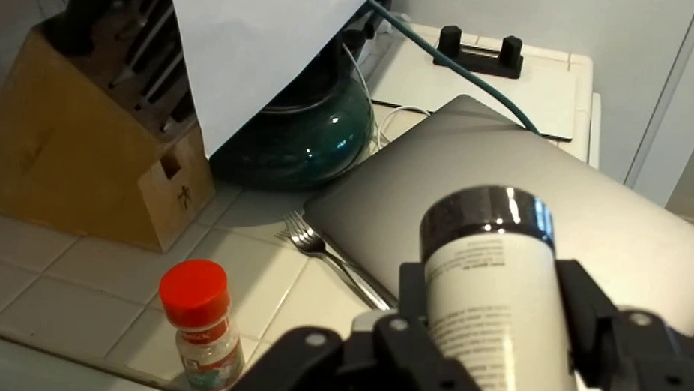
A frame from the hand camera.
Say which is nearer to the lens: the surface at (386, 49) or the surface at (15, 371).
Answer:
surface at (15, 371)
Tell me the distance from the camera to the surface at (173, 227). (in cm) Digits only.
Answer:
57.3
If I'm looking through this camera, how far away is the surface at (519, 163) (cm)? Digits only.
Answer:
56.9
